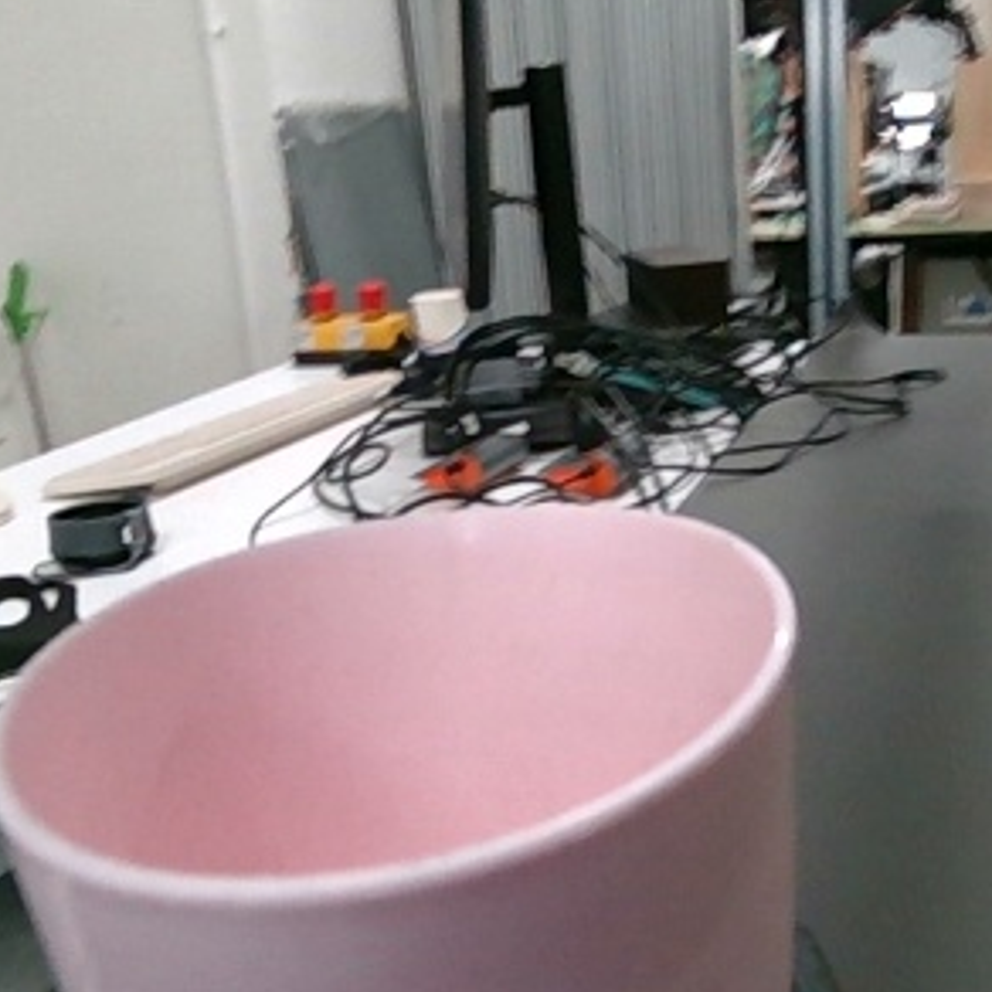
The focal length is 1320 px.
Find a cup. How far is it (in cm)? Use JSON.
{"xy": [429, 874], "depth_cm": 7.7}
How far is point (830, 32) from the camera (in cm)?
149.0
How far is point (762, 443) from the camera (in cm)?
112.2
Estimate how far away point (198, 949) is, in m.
0.078
